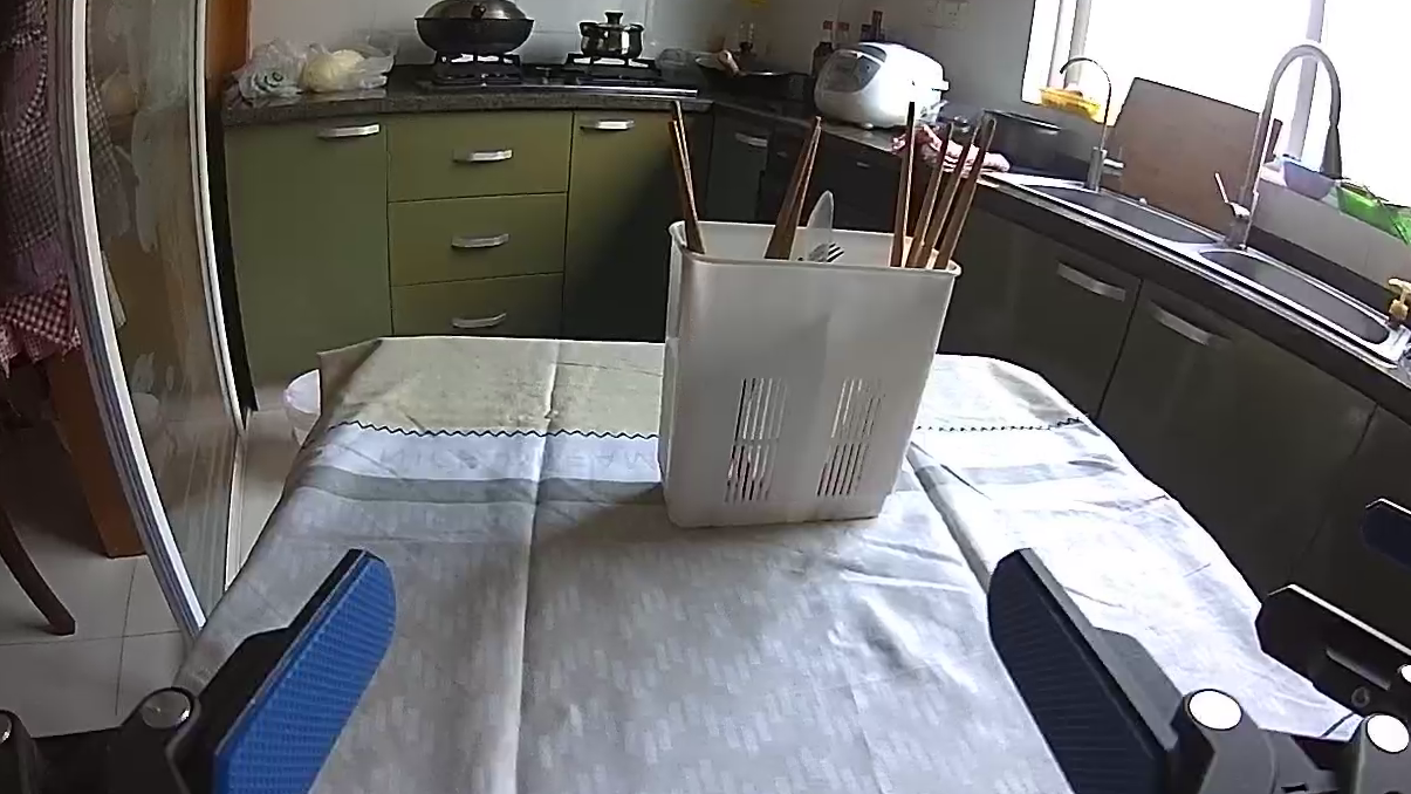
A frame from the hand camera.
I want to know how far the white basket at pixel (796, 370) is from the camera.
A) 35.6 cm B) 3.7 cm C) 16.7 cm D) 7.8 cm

A

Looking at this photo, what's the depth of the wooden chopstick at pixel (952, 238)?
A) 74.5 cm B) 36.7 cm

B

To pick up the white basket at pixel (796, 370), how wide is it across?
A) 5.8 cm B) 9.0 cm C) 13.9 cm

C

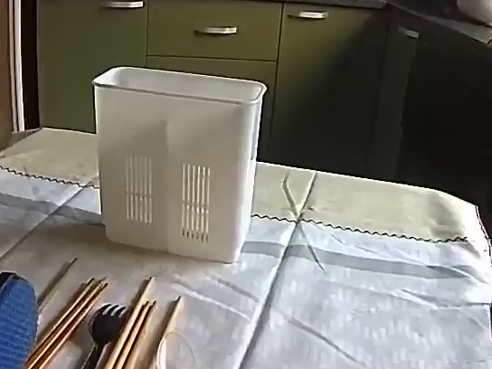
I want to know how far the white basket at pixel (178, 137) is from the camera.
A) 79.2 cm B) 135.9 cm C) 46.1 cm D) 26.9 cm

C

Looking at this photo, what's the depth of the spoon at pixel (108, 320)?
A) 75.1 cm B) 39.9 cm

B

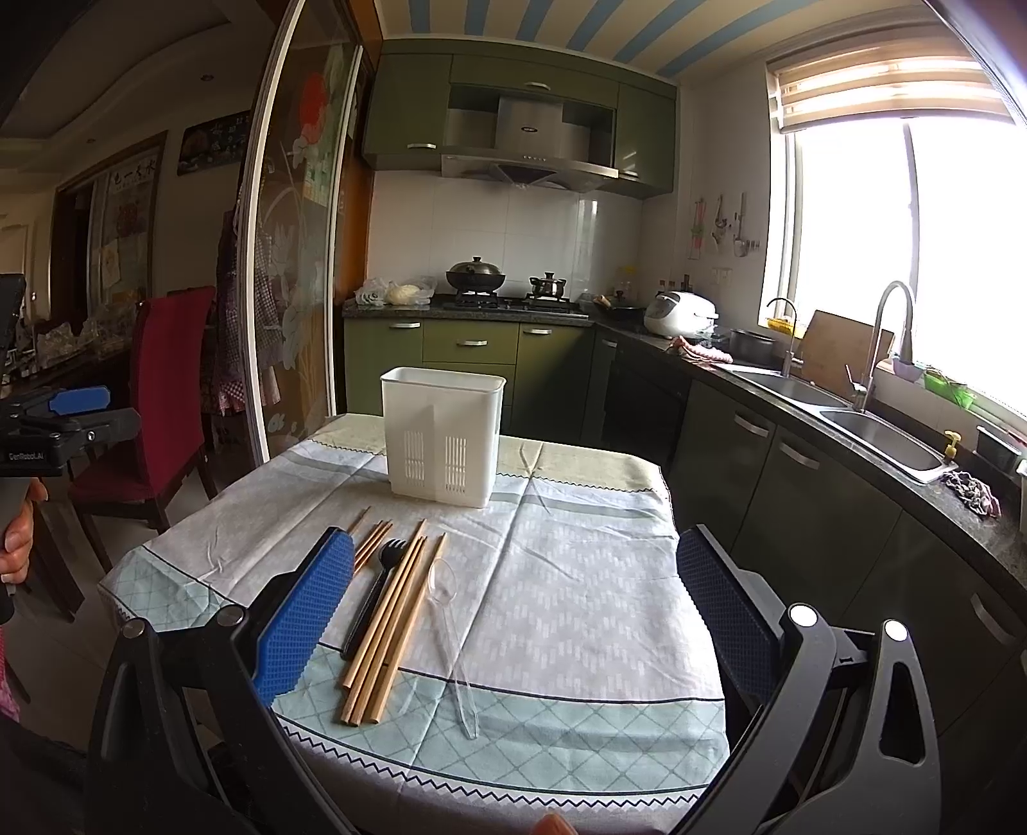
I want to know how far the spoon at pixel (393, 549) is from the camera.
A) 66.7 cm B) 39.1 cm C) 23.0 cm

B

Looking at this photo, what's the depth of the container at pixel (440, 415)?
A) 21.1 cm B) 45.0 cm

B

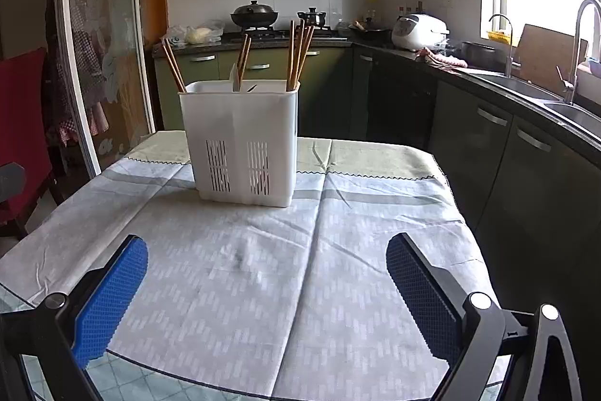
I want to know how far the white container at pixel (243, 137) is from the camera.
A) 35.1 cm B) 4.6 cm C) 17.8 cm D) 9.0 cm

A

